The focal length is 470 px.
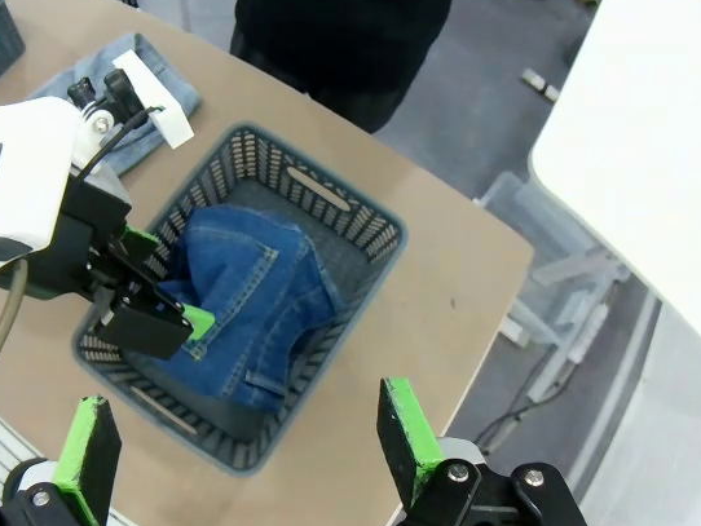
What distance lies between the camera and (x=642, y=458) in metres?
1.257

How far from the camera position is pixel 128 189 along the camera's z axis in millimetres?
560

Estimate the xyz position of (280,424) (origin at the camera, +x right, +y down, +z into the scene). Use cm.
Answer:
(-6.6, 15.1, 42.0)

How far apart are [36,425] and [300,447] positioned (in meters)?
0.340

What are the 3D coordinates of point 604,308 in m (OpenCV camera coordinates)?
(0.974, 0.165, 1.615)

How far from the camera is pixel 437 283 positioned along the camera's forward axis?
0.599 m

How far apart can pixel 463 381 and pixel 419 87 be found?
1.414 m

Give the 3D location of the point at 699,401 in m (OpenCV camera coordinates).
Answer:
(1.126, 0.429, 1.167)

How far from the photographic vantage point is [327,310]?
1.654 ft

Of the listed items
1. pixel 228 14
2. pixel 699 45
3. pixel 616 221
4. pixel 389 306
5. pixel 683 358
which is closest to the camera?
pixel 389 306

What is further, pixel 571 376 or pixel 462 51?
pixel 462 51

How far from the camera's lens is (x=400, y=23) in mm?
611

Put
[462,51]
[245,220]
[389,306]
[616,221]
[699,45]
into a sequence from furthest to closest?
[462,51] > [699,45] > [616,221] > [389,306] > [245,220]

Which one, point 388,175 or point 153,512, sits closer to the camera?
point 153,512

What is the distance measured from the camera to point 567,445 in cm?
151.1

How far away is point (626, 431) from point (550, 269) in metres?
0.852

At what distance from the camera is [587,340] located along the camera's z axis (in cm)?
157.6

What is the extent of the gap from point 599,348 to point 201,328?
1.704 meters

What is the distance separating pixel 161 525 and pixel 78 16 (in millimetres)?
773

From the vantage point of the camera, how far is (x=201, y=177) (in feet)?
1.522

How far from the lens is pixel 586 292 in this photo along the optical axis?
5.142 feet

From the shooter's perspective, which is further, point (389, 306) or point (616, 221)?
point (616, 221)
